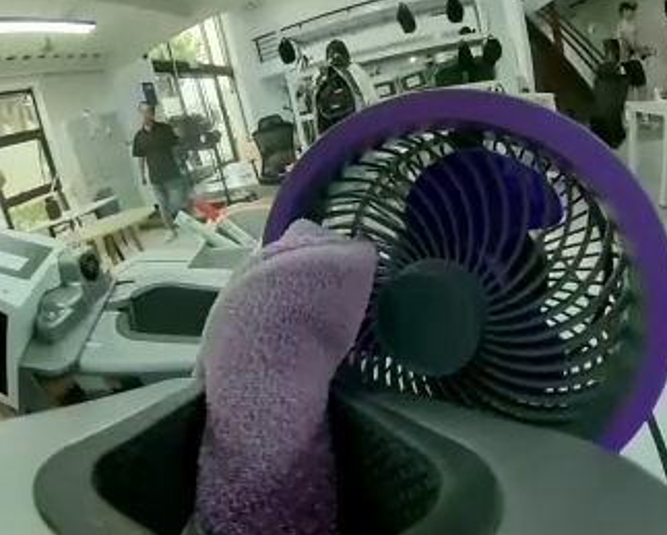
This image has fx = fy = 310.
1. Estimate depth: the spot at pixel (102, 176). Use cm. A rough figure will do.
That's 353cm.
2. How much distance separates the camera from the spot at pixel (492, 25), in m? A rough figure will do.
Maybe 2.29m.
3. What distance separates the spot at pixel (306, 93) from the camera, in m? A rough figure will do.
2.85m, roughly.
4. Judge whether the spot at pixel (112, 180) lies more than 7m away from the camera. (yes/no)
No.
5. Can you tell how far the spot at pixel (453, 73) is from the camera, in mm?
It's about 2429mm away.
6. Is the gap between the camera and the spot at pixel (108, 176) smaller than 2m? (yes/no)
No.
